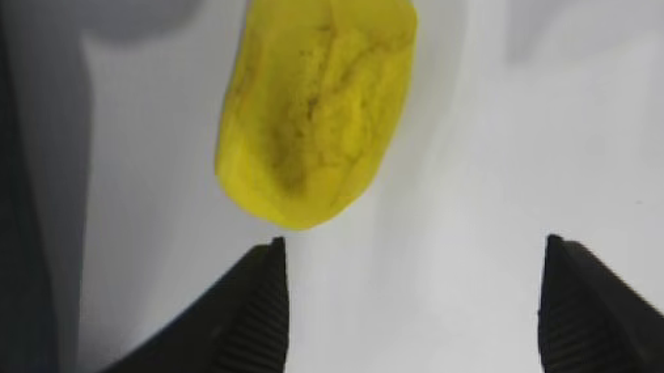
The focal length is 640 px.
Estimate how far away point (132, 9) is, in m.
0.185
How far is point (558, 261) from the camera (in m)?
0.109
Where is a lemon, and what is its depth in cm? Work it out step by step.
Location: (318, 105)
Endpoints: (235, 68), (402, 111)
Size in pixels = sqrt((402 - 235)**2 + (111 - 68)**2) = 172 px
True size ~ 3.9 cm
Distance = focal length * true size / size in pixels = 640 * 3.9 / 172 = 14.5 cm
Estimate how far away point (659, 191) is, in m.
0.178
